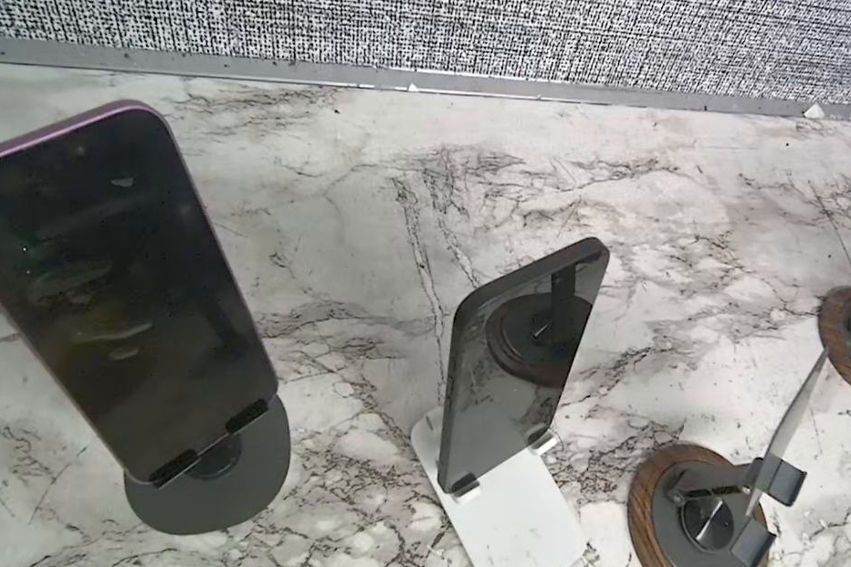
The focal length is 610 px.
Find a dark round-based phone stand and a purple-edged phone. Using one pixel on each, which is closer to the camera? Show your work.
Dark round-based phone stand: pixel (247, 483), depth ≈ 33.3 cm
Purple-edged phone: pixel (106, 293), depth ≈ 22.3 cm
Compare the depths: 22.3 < 33.3
Answer: purple-edged phone
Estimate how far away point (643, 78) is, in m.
0.594
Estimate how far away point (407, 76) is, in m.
0.522
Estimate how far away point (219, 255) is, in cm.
24.8
